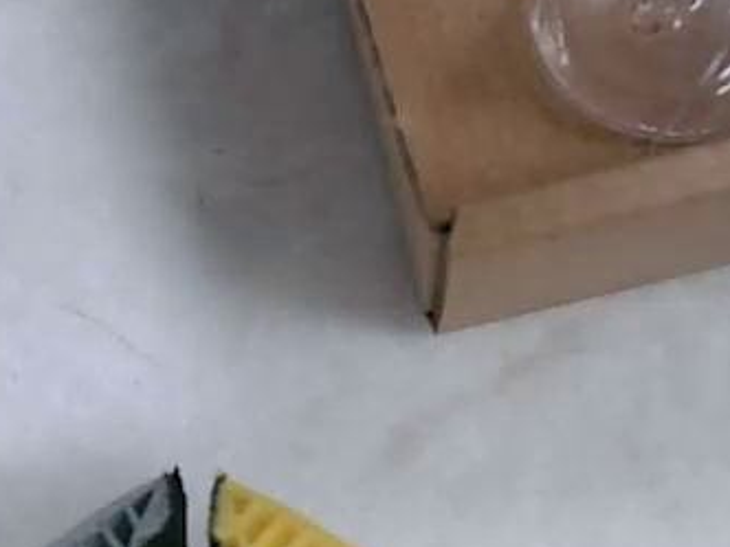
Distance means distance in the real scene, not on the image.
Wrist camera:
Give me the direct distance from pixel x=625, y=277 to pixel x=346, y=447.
2.0 inches
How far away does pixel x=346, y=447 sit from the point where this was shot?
6.5 inches
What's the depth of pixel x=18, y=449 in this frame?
6.5 inches
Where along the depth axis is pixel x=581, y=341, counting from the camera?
6.6 inches
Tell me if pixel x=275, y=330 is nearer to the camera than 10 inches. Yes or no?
yes
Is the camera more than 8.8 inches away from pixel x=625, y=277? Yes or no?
no
